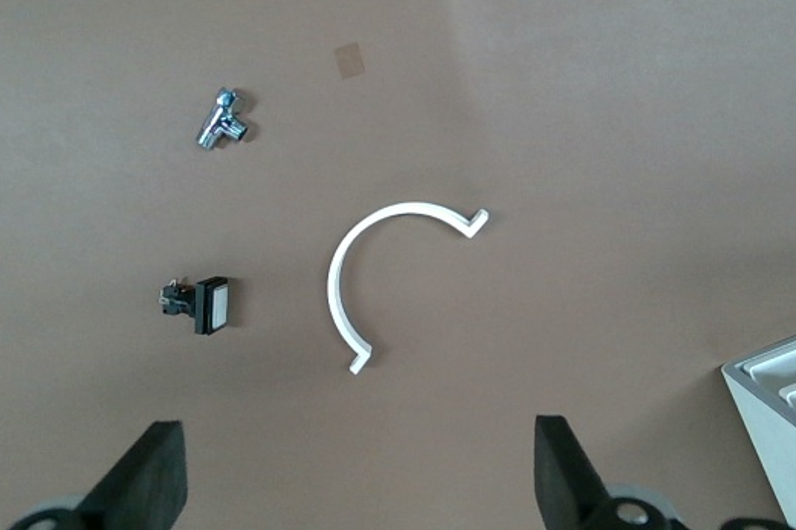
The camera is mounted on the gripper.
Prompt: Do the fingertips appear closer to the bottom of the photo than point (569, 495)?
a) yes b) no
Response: b) no

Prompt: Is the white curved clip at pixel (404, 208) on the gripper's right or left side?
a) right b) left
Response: a) right

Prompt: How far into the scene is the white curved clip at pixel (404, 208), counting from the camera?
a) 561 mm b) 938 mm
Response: a) 561 mm

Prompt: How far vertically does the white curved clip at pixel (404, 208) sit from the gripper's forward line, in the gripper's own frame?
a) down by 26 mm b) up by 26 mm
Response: b) up by 26 mm

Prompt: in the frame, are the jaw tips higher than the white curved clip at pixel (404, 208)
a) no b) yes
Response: a) no

